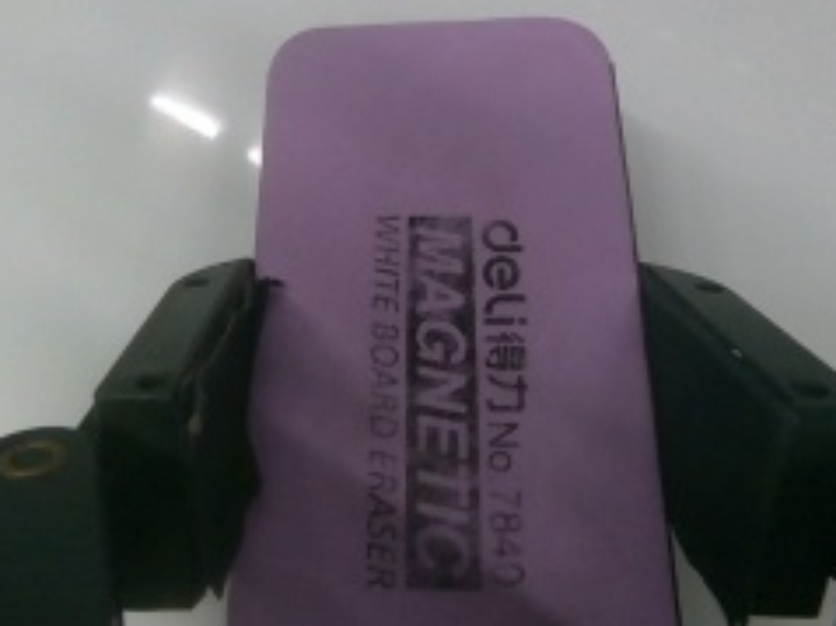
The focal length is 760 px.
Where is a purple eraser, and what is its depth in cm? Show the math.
Pixel: (452, 571)
Edges: (257, 361), (641, 361)
Span in pixels = 641 - 257 = 384 px
Physical span: about 4.2 cm
Depth = focal length * physical span / span in pixels = 760 * 4.2 / 384 = 8.3 cm
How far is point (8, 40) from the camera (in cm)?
15.3
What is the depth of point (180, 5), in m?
0.154
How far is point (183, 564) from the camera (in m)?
0.071
